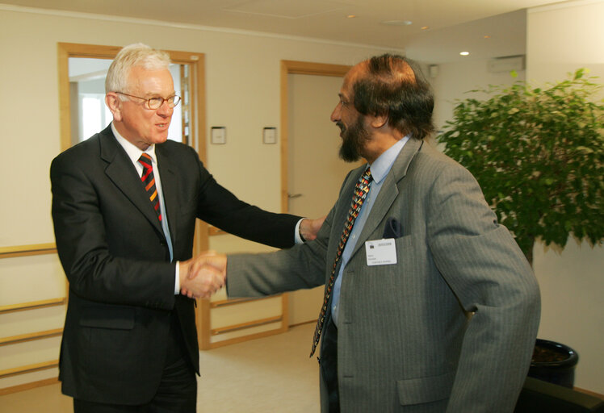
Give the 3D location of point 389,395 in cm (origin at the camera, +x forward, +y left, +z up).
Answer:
(156, -23, -50)

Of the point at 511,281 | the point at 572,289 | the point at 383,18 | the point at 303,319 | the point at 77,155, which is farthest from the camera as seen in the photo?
the point at 303,319

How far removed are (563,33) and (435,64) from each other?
16.2ft

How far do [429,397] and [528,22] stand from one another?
376cm

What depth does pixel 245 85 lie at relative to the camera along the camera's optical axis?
17.5 feet

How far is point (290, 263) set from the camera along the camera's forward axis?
207 centimetres

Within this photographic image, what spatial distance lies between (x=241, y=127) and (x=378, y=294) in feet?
13.1

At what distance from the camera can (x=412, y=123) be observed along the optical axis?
66.1 inches

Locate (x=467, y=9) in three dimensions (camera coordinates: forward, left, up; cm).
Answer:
(453, -128, 152)

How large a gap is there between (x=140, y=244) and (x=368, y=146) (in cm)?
83

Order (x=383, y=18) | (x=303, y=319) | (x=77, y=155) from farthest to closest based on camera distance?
(x=303, y=319)
(x=383, y=18)
(x=77, y=155)

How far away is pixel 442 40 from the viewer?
6.53m

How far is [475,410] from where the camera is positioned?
1380mm

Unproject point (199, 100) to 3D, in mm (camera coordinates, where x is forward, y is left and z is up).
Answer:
(5094, 883, 918)

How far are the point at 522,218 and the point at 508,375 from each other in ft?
5.68

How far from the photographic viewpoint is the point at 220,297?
530cm

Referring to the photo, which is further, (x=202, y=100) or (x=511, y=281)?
(x=202, y=100)

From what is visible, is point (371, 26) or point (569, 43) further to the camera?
point (371, 26)

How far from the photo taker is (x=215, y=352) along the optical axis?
5215 mm

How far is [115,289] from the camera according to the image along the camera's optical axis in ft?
6.09

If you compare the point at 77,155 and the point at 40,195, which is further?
the point at 40,195

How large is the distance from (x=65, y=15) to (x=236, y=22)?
4.42ft

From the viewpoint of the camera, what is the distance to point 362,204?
1.75 m
